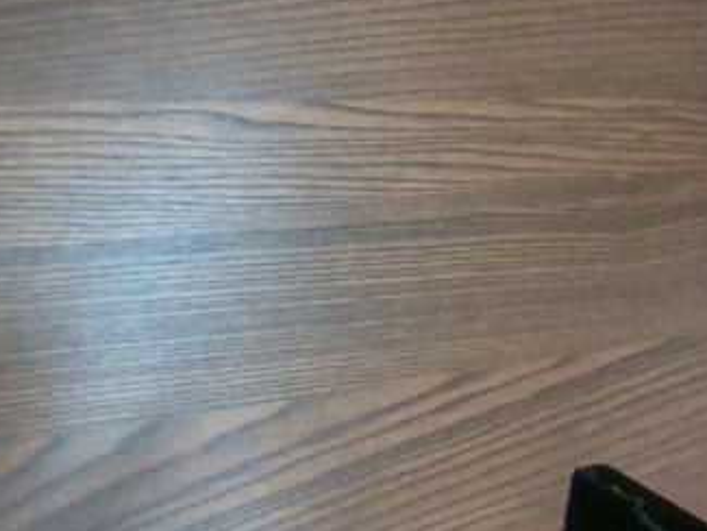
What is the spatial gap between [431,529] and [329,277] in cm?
15.0

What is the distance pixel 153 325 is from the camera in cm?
35.0

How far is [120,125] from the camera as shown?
355mm

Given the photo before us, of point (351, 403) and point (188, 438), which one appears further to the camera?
point (351, 403)

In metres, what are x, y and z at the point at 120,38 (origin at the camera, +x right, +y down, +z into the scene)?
(-0.124, -0.121, 0.360)

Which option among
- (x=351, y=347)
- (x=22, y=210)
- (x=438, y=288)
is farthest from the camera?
(x=438, y=288)

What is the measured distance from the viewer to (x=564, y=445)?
0.44m

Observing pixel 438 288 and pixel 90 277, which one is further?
pixel 438 288

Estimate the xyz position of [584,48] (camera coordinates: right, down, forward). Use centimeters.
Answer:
(15.4, -14.7, 48.9)

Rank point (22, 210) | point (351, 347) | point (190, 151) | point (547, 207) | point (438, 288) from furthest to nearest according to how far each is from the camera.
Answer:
1. point (547, 207)
2. point (438, 288)
3. point (351, 347)
4. point (190, 151)
5. point (22, 210)

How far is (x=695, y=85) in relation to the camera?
1.725 ft

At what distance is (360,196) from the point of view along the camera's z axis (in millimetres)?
406

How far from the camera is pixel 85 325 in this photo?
337 mm

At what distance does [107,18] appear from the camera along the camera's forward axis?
0.36m

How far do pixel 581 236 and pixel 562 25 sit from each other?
14.4cm

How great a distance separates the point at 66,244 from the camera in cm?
33.7

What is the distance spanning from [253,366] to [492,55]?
0.821 ft

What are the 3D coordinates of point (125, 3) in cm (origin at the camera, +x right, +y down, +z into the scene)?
(-12.3, -14.1, 36.4)

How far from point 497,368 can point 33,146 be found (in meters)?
0.29

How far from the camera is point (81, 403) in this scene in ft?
1.09

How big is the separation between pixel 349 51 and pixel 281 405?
8.19 inches

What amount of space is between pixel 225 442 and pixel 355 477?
7.5 centimetres
